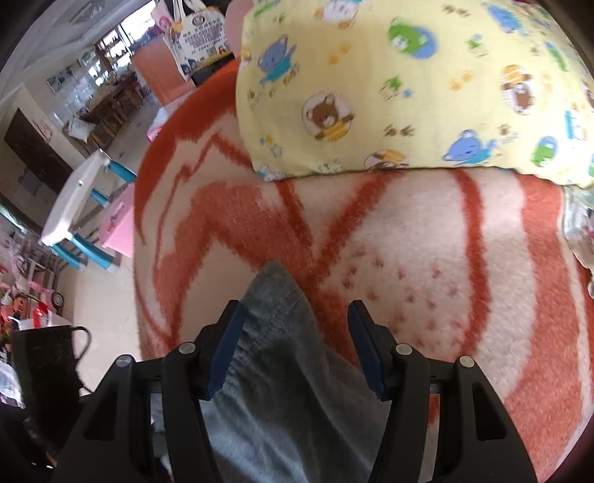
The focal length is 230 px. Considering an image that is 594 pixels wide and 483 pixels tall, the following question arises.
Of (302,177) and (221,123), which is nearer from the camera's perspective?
(302,177)

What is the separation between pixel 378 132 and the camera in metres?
0.113

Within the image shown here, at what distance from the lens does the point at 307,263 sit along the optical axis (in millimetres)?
159

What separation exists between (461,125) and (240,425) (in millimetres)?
230

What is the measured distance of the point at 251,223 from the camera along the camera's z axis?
17.6cm

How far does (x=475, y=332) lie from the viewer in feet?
0.354

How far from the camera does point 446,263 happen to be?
5.05 inches

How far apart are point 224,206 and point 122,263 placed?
134.9 centimetres

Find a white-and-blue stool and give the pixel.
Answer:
(69, 197)

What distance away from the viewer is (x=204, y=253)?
18.9 centimetres

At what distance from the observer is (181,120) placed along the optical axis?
0.884ft

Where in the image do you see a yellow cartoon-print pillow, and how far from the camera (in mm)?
(408, 81), 86 mm

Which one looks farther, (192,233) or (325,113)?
(192,233)

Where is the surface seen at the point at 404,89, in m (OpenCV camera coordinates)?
(0.057, -0.082, 0.089)

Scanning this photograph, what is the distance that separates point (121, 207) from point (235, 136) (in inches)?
46.52

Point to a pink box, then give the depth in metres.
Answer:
(121,226), 0.936 metres

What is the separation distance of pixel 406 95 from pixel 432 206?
0.072m

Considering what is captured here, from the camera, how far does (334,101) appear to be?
0.109 metres

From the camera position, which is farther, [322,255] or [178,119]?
[178,119]

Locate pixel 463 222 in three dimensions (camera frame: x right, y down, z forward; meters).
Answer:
(0.113, -0.016, 0.123)
